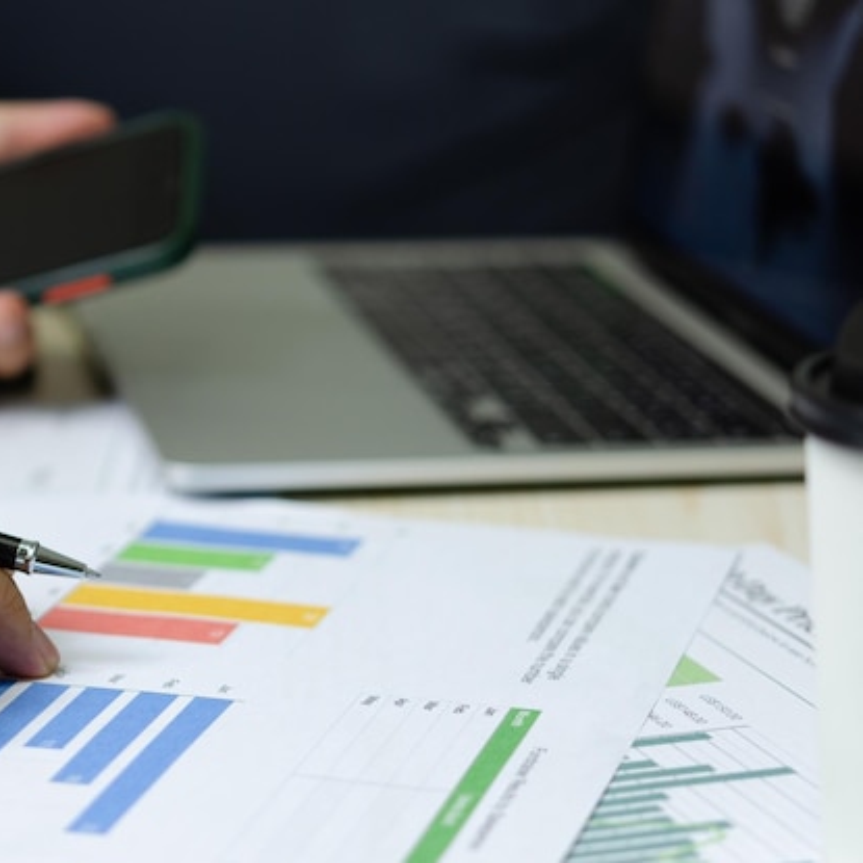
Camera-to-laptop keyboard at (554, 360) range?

approx. 82.5 centimetres

